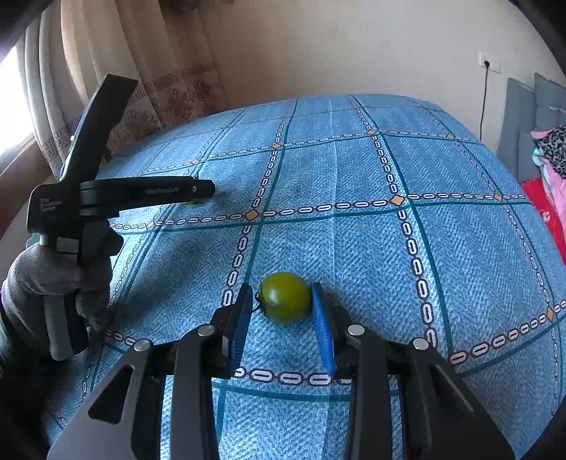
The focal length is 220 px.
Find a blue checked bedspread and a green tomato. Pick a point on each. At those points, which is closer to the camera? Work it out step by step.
Blue checked bedspread: at (374, 197), depth ≈ 17.3 cm
Green tomato: at (283, 294), depth ≈ 10.6 cm
Comparison: 10.6 < 17.3
Closer to the camera: green tomato
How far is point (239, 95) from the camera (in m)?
0.980
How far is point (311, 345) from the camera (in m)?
0.109
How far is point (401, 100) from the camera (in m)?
0.335
